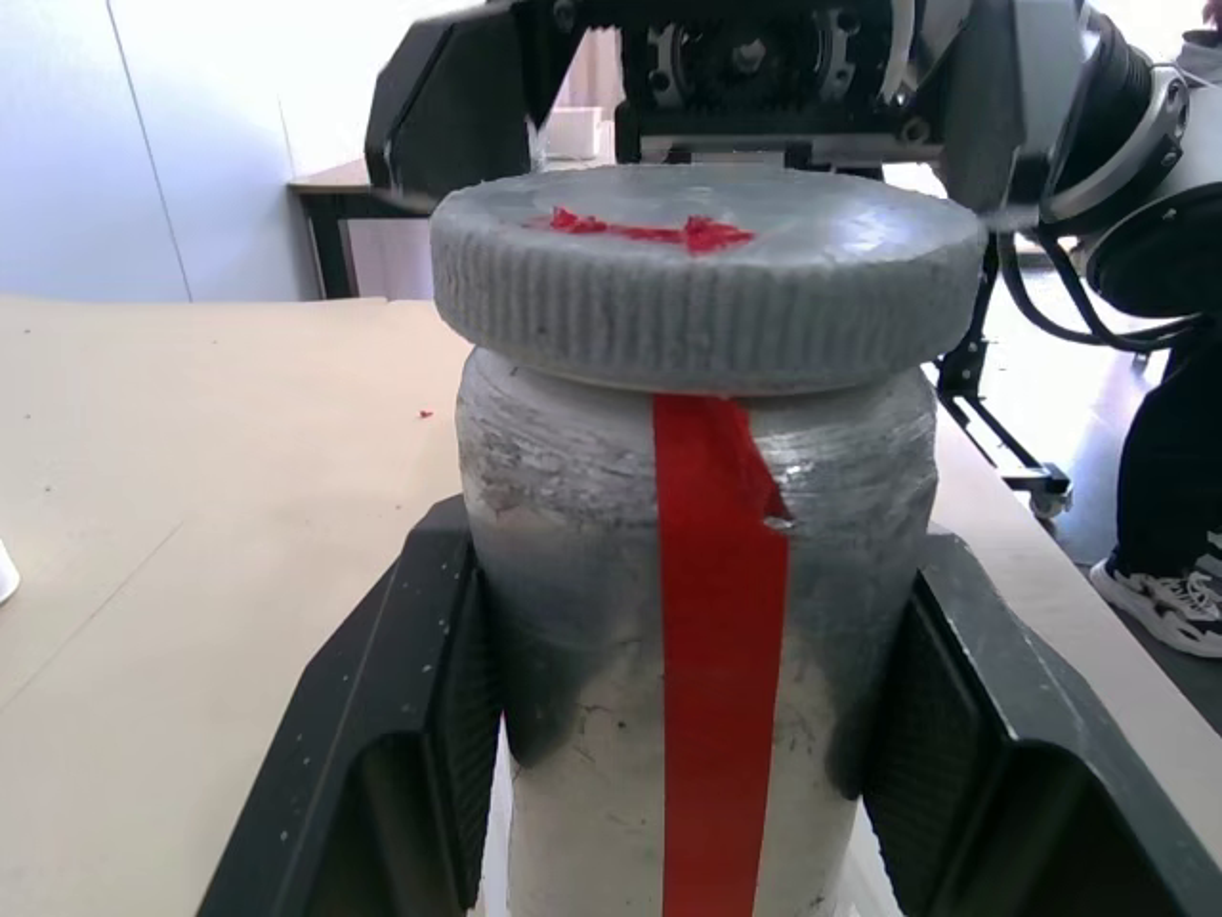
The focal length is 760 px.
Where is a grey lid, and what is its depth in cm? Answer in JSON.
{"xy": [850, 287], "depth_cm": 5.5}
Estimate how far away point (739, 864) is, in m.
0.075
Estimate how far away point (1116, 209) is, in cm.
27.2
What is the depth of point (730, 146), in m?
0.148
